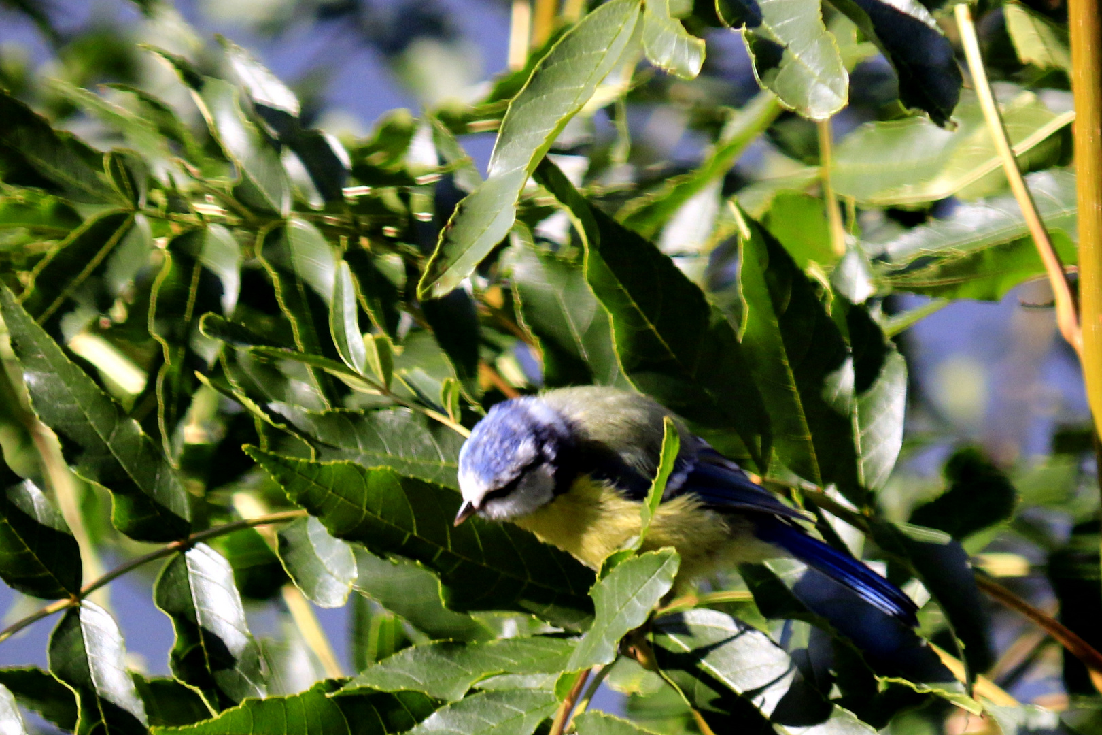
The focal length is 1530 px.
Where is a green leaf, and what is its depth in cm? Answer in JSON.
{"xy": [436, 540], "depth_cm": 29.7}
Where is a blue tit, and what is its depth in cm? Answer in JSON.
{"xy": [610, 476], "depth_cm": 38.7}
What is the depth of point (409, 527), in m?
0.29
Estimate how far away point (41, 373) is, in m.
0.31
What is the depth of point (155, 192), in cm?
35.4
